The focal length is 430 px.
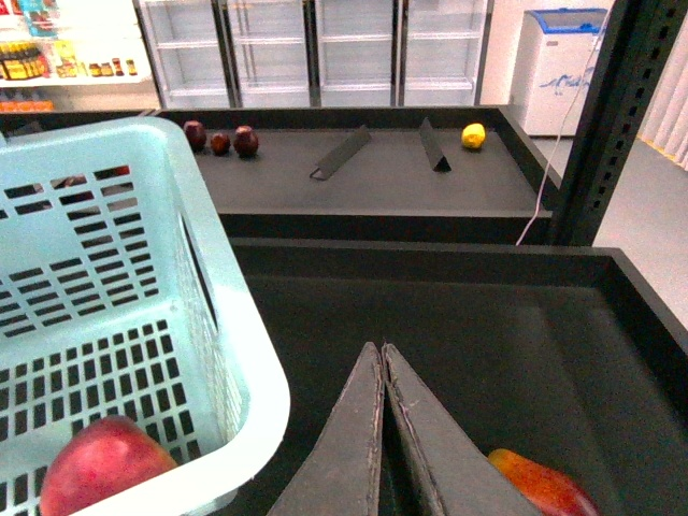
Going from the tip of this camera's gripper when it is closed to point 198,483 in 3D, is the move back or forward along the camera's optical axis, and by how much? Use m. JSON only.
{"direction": "forward", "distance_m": 0.055}

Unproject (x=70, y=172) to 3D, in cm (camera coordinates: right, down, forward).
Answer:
(-20.2, -6.7, 31.4)

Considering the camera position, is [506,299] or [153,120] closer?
[153,120]

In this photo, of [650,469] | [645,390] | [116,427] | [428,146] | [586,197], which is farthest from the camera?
[428,146]

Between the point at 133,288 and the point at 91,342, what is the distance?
0.063 metres

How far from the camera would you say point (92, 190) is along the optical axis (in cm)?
32.6

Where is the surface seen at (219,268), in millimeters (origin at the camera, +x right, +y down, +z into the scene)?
(-66, 3, 228)

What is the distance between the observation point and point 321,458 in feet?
0.210

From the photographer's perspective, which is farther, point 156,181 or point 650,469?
point 650,469

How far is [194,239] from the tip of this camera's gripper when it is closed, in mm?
179

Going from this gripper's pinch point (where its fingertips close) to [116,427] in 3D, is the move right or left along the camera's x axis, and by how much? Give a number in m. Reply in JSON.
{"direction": "left", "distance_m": 0.159}

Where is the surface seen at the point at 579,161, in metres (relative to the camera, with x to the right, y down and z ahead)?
(0.395, -0.170, 0.712)

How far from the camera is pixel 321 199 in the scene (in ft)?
3.365

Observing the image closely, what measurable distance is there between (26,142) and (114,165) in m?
0.056

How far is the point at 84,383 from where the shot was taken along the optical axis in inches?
14.62

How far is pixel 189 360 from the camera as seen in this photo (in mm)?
386

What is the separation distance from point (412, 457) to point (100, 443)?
0.892 feet

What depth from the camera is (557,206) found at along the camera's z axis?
2.568 ft

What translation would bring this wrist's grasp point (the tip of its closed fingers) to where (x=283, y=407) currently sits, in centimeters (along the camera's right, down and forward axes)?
(-3.4, 3.9, 8.1)

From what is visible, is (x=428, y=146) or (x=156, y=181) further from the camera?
(x=428, y=146)

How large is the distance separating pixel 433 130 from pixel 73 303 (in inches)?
50.08

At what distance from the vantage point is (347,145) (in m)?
1.263

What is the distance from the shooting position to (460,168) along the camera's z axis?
1.159 meters

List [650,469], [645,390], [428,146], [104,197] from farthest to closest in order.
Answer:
[428,146] → [645,390] → [650,469] → [104,197]

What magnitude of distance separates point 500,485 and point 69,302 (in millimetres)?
416

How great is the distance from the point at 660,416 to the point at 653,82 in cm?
45.5

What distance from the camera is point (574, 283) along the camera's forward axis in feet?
2.467
